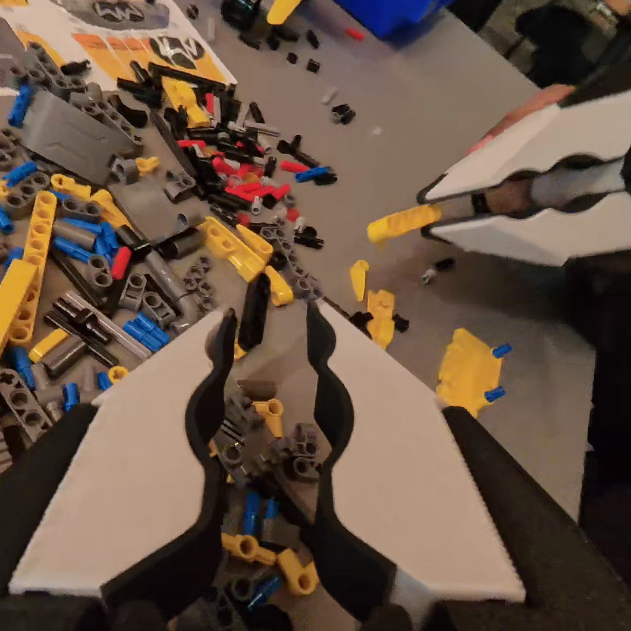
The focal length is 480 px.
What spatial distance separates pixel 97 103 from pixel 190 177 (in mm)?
57

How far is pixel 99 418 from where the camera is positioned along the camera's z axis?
3.40 inches

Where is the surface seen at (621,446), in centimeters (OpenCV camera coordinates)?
(21.5, 9.6, 35.7)

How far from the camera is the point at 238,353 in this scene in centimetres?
19.9

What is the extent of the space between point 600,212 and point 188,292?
0.181 metres

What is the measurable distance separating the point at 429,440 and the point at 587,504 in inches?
10.93

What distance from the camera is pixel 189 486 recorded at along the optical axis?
74 millimetres

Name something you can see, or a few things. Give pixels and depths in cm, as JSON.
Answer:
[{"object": "table", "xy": [410, 79], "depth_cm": 45.0}, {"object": "yellow panel", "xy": [468, 370], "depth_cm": 26.0}]

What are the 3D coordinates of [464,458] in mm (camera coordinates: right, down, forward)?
(26, 25, 85)

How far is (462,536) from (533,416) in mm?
232

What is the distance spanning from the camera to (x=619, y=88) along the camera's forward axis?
221 millimetres

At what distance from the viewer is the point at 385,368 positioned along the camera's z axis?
0.108 meters

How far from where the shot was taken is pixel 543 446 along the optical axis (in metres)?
0.268

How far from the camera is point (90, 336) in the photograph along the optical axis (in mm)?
171

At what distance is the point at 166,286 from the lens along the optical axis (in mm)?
196
